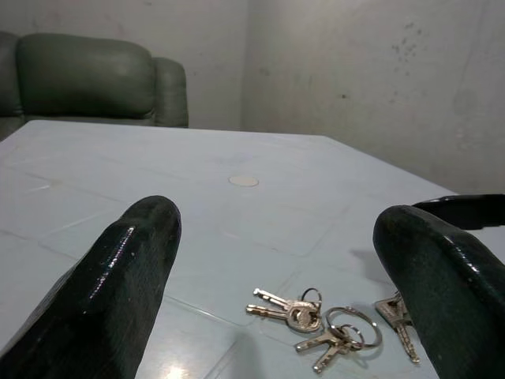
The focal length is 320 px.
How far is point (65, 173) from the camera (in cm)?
44.9
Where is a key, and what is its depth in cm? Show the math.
Pixel: (391, 308)
Endpoints: (386, 299), (418, 363)
Span in pixels = sqrt((418 - 386)^2 + (363 - 299)^2) = 72 px
Real span: about 5.5 cm
Depth = focal length * real span / span in pixels = 320 * 5.5 / 72 = 24.4 cm
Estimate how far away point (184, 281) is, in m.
0.260
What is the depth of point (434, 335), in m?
0.074
